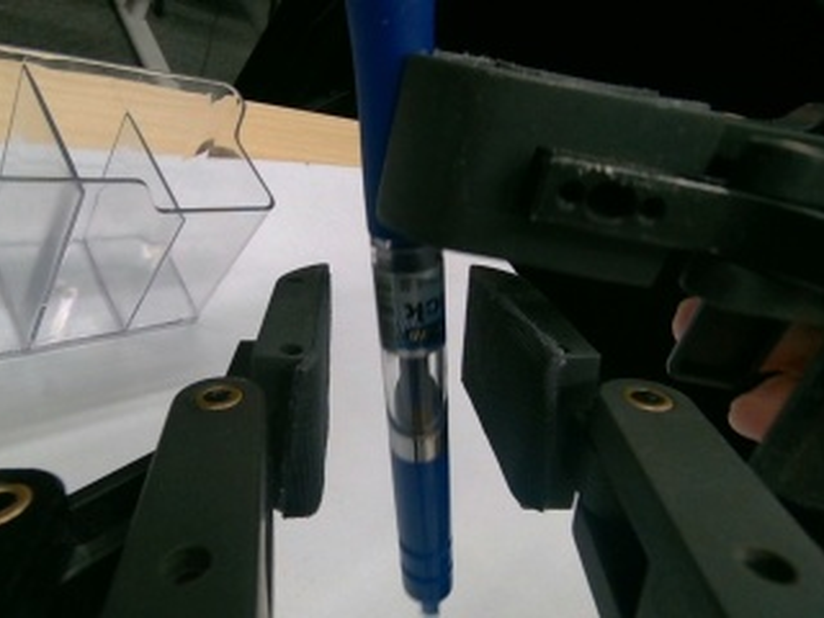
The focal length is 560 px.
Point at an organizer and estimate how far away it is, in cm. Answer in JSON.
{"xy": [70, 199], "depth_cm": 17.0}
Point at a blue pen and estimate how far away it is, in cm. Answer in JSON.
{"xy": [415, 446], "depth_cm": 9.7}
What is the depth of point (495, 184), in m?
0.07
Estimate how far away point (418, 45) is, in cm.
7.4
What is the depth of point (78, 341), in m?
0.25
